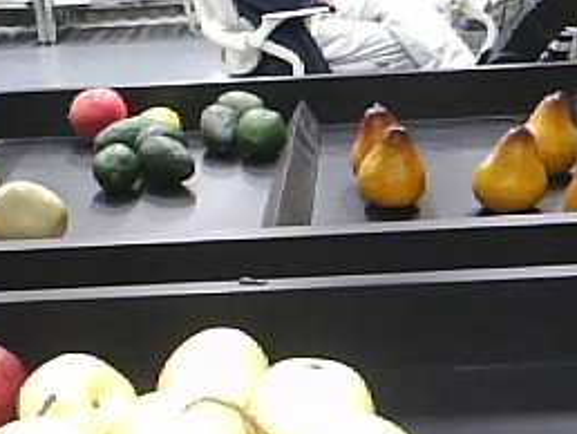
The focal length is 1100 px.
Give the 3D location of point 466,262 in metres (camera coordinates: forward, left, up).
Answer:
(0.921, -0.146, -0.038)

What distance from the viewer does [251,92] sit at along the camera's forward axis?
1583 mm

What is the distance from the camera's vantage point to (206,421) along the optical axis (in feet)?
2.07

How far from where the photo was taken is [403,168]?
3.848 feet

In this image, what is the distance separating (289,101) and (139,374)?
31.95 inches

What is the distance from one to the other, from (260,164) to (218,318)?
2.024 feet

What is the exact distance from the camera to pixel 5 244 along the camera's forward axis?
92.0cm

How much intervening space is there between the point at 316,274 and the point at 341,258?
2.4 cm

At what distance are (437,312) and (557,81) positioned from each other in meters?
0.85

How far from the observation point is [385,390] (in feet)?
2.62

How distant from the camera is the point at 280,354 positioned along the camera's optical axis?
82.6cm

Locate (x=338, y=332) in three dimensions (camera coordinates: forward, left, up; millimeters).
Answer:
(821, -36, -86)

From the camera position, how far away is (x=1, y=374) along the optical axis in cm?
72.2

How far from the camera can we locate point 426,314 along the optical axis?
0.82 meters

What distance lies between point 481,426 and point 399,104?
90.0 centimetres

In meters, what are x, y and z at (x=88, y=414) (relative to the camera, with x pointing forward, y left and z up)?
(0.666, 0.123, -0.121)

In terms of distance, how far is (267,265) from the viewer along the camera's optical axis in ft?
3.01
